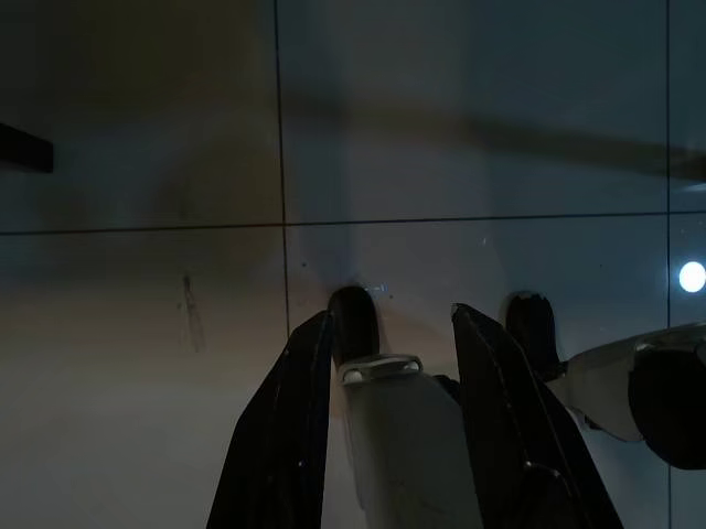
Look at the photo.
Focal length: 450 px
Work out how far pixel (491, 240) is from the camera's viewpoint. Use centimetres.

67.4 centimetres

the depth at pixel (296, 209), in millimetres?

648 millimetres

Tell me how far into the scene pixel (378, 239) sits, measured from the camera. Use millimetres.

658 millimetres

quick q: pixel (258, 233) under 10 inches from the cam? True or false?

false

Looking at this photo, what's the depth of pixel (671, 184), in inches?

28.3 inches

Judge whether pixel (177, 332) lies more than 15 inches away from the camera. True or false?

true

